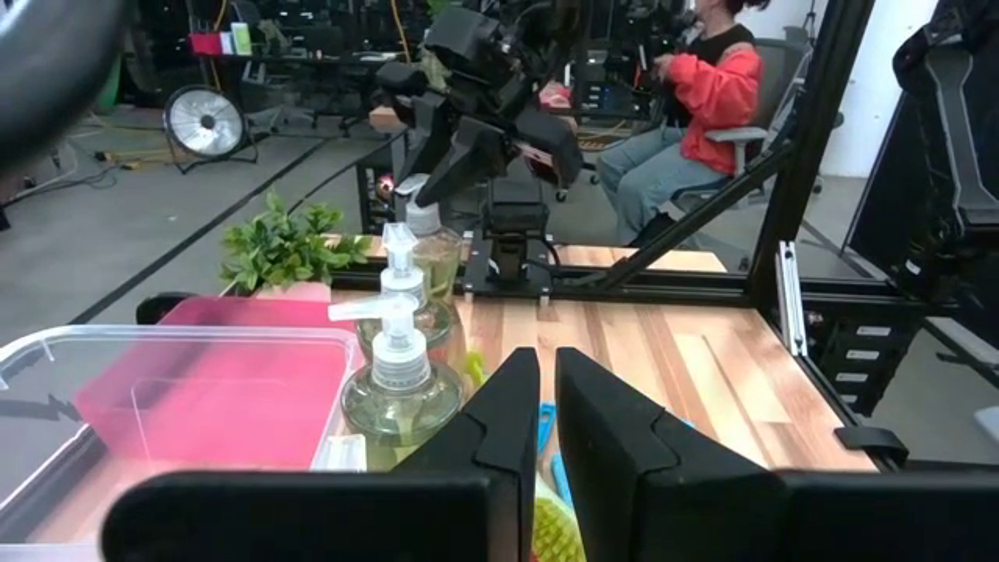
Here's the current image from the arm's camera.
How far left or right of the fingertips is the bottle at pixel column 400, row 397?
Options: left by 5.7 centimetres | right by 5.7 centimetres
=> left by 5.7 centimetres
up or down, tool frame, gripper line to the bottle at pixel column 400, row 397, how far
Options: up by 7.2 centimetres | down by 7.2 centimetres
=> down by 7.2 centimetres
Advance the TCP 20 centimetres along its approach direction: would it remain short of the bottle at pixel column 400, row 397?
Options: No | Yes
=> No
